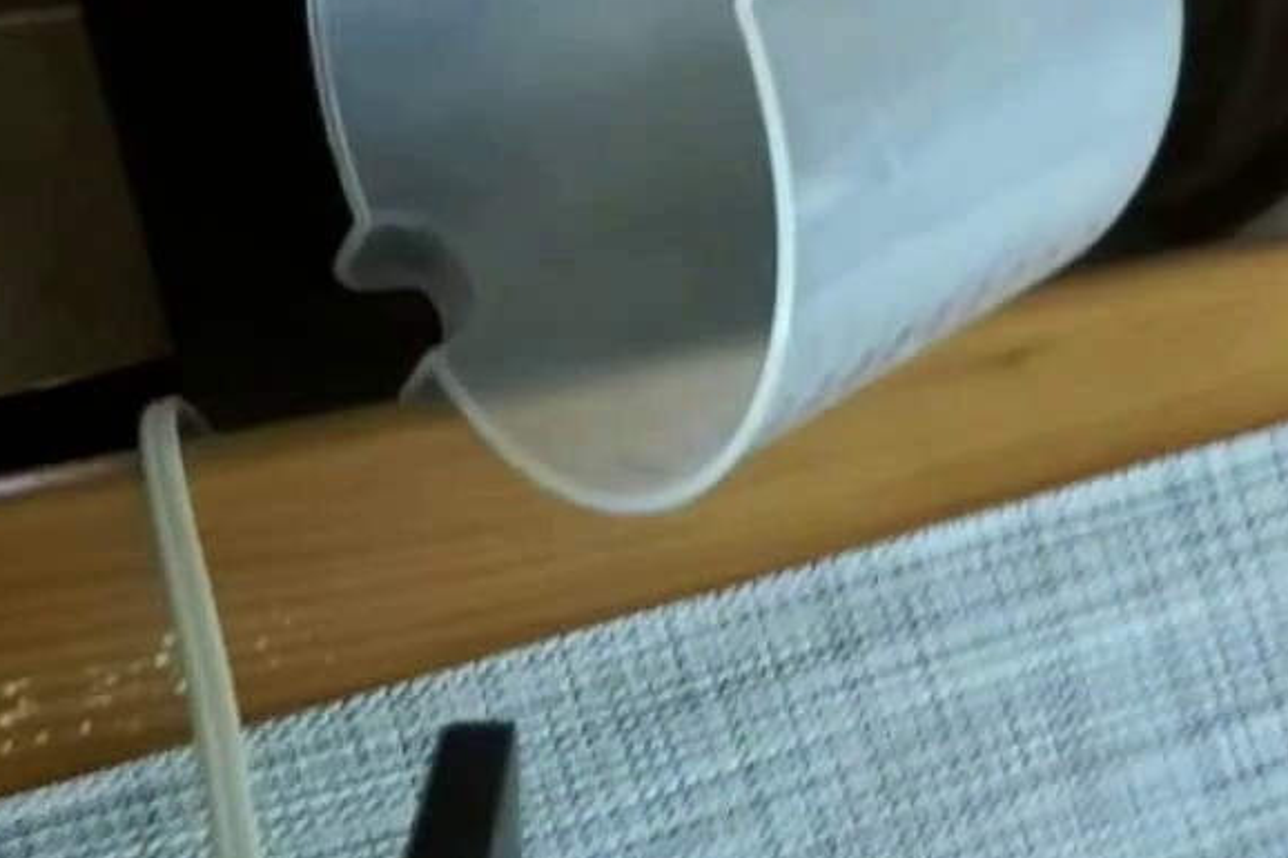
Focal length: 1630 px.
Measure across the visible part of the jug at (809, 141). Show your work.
True span ≈ 15.1 cm
Endpoints: (330, 141), (1162, 141)
Span in pixels = 1162 − 330 = 832 px
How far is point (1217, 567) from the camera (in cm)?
34.6
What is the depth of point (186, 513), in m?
0.302
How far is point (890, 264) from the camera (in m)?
0.248
